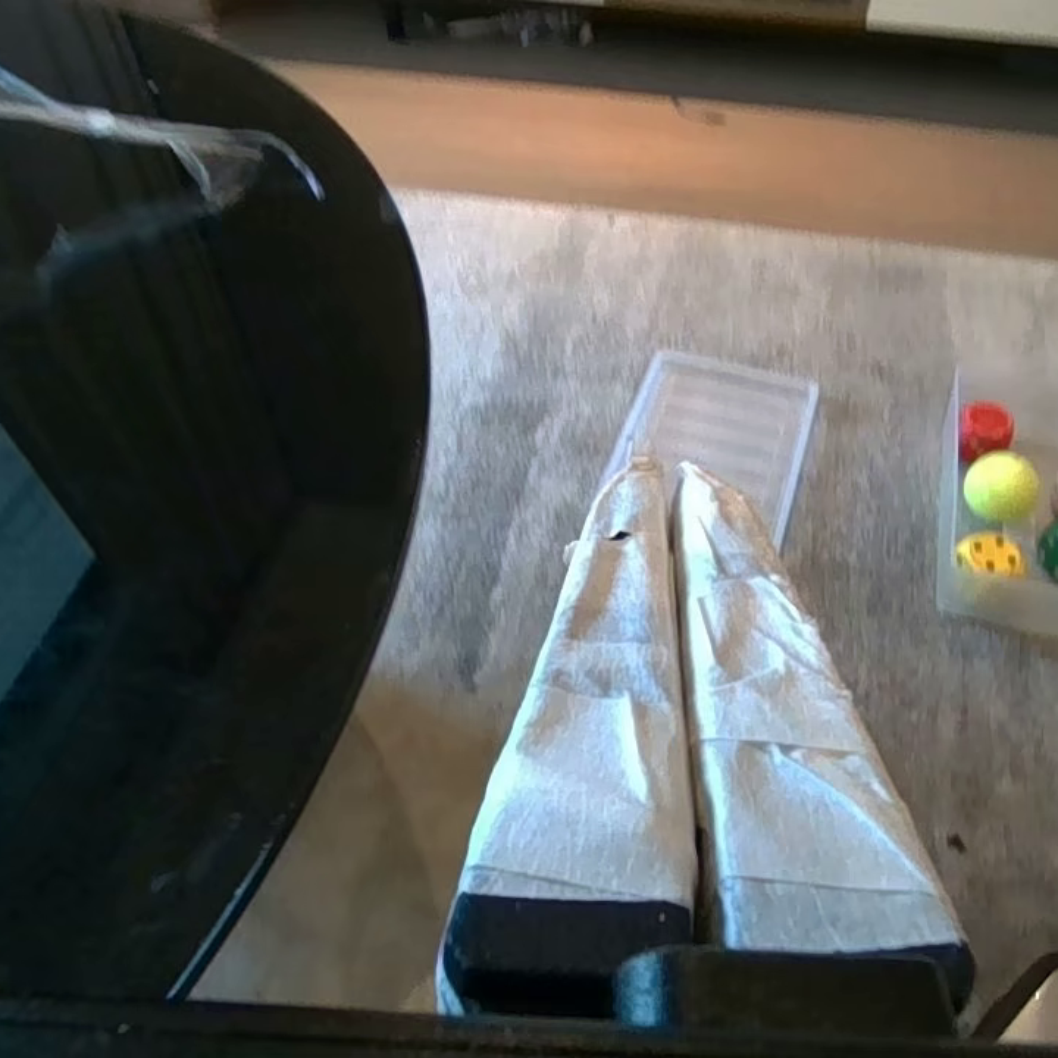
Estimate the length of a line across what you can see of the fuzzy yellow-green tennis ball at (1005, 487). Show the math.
Physical size ≈ 6.9 cm
Edges: (963, 487), (1039, 487)
Size in pixels = 1039 - 963 = 76 px
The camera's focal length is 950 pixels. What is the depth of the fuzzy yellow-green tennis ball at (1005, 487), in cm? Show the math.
Depth = focal length · physical size / size in pixels = 950 · 6.9 / 76 = 86.2 cm
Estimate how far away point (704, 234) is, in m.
1.233
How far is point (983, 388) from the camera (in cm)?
100.2
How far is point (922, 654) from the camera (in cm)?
84.6
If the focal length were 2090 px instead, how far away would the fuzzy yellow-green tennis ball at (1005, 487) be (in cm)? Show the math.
Depth = focal length · physical size / size in pixels = 2090 · 6.9 / 76 = 189.8 cm
